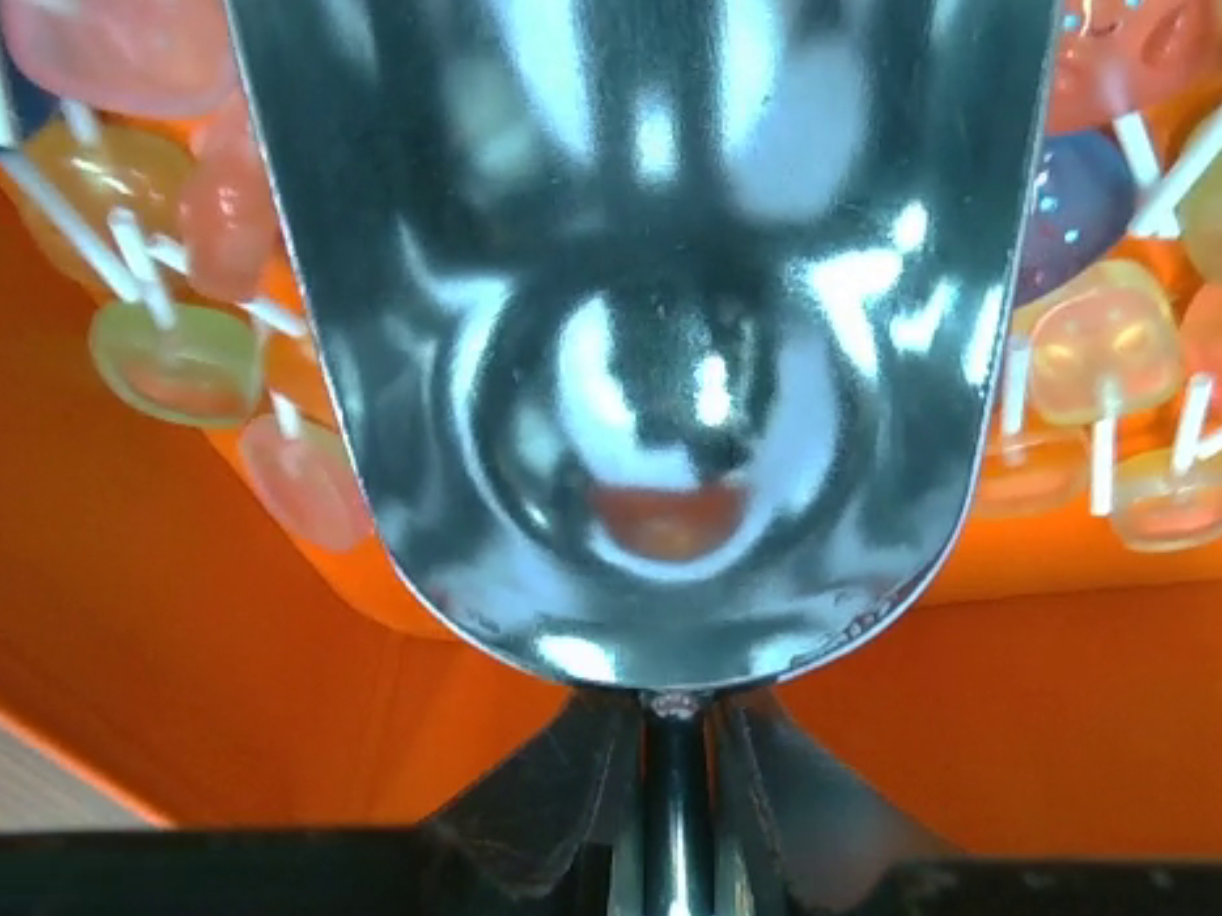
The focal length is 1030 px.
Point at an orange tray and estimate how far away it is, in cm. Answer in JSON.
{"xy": [53, 550], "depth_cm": 12.5}
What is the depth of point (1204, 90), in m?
0.108
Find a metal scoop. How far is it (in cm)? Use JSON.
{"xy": [652, 171], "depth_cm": 7.9}
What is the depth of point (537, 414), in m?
0.090
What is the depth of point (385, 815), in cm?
18.3
